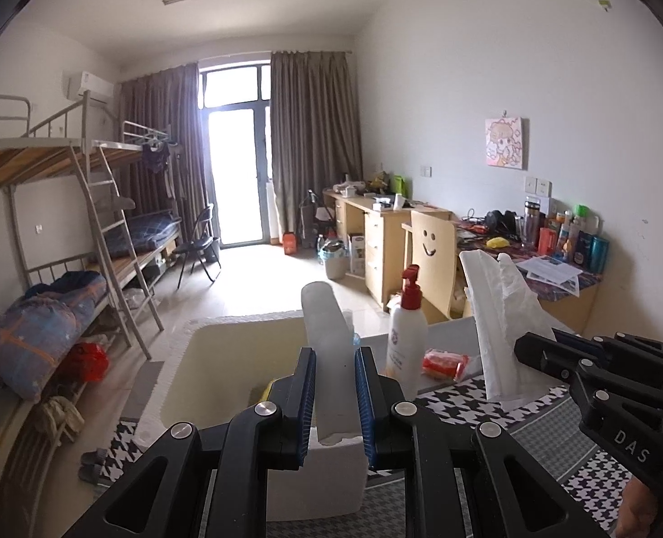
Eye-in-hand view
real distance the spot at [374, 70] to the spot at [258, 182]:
2.07 m.
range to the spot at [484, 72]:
1.18 m.
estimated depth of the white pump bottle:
0.32 m.
